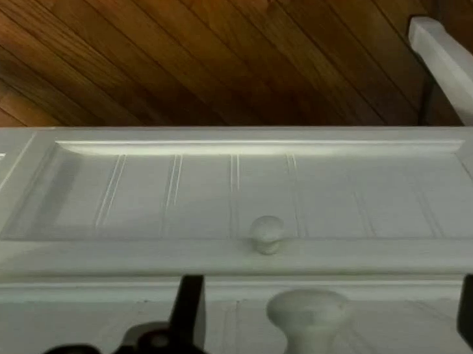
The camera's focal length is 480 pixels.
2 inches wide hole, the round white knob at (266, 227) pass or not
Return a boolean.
true

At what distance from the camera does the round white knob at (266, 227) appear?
35.6 centimetres

